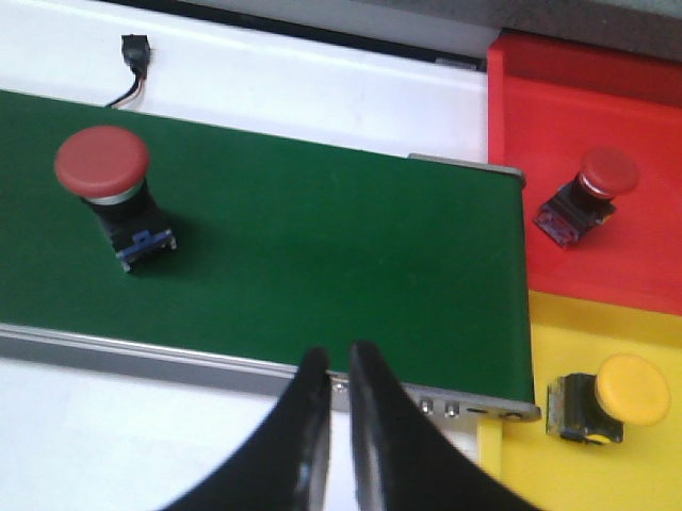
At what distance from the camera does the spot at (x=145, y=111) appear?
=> About 42.2 cm.
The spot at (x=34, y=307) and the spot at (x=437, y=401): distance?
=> approx 21.1 cm
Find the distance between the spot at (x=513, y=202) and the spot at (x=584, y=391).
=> I'd say 11.9 cm.
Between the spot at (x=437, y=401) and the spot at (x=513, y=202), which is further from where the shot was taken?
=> The spot at (x=513, y=202) is the farther one.
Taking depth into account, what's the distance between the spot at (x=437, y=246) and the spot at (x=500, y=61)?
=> I get 23.0 cm.
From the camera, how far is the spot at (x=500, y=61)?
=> Somewhere near 45.6 cm.
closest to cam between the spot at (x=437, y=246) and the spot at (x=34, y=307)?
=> The nearer one is the spot at (x=34, y=307).
